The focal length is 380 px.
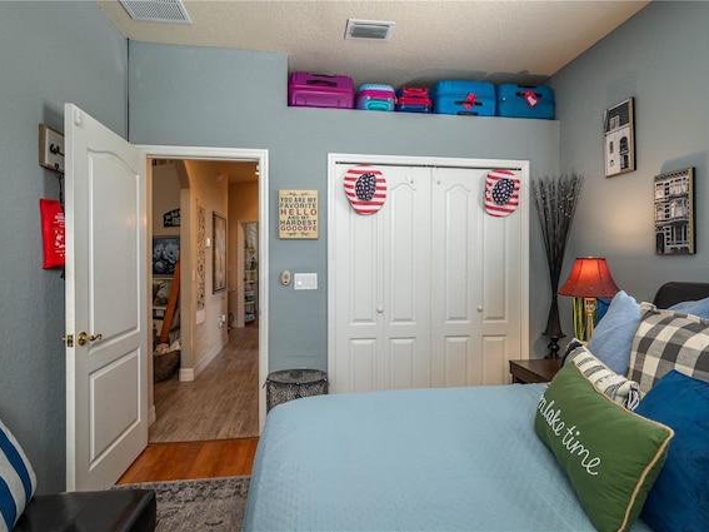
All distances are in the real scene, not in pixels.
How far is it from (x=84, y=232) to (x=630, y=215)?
10.1 feet

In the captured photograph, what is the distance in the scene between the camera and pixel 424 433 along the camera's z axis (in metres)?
1.39

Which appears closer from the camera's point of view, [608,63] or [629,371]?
[629,371]

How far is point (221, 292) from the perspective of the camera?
5.85m

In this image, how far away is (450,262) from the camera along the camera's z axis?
9.85ft

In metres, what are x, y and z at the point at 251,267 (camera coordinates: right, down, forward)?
(-2.23, 0.03, 8.32)

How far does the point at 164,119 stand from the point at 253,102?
2.05 feet

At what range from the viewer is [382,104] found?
2904 millimetres

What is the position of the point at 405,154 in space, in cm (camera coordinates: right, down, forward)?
(40, -86, 294)

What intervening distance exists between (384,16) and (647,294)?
89.9 inches

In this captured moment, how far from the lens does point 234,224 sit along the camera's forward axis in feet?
25.0

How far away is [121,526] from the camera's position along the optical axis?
1.25 metres

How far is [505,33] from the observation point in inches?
97.8

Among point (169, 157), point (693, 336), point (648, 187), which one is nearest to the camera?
point (693, 336)

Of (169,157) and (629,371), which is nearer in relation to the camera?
(629,371)

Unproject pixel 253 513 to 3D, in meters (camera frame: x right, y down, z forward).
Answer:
(-0.27, 0.65, 1.01)

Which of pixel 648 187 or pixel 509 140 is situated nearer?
pixel 648 187

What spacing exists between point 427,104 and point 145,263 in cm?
239

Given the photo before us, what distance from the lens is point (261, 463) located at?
124cm

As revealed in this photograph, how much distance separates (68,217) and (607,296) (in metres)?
2.79

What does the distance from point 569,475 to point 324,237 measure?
7.02 ft

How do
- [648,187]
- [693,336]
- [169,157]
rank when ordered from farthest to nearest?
1. [169,157]
2. [648,187]
3. [693,336]

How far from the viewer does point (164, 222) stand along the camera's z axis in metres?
4.75
